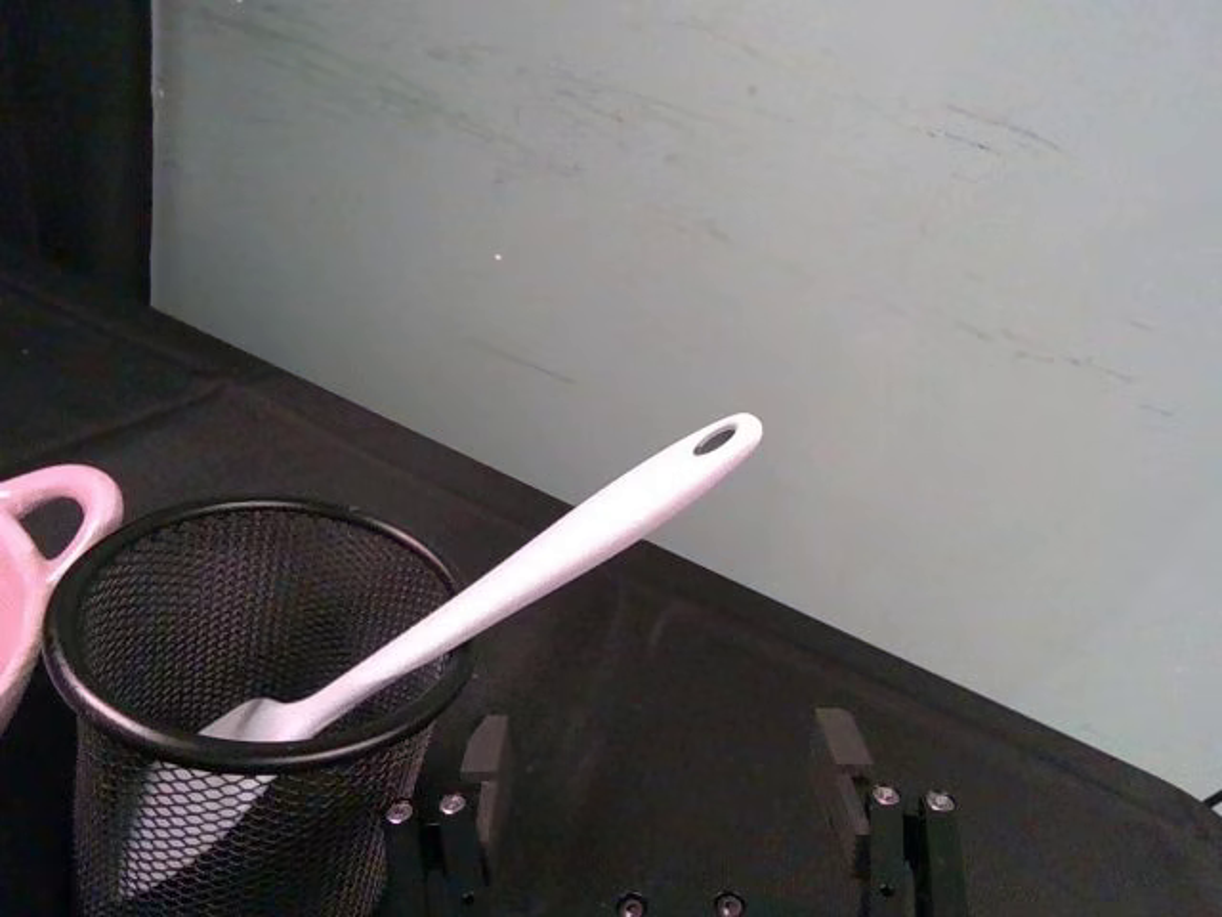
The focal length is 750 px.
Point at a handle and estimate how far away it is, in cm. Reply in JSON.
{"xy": [669, 482], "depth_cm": 16.2}
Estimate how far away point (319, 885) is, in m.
0.179
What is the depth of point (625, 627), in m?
0.366
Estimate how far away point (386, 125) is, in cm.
71.3
